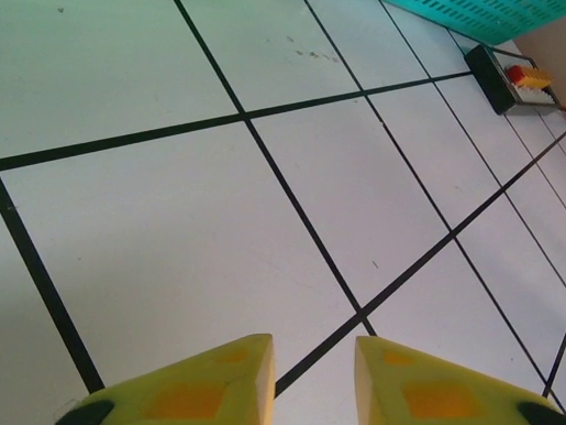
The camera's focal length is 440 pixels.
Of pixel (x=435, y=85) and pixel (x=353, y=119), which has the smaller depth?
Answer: Pixel (x=353, y=119)
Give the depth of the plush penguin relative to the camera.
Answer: No plush penguin in view, so I can't say.
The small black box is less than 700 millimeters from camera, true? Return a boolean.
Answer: True
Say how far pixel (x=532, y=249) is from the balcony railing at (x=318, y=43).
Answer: No balcony railing in view, so I can't say.
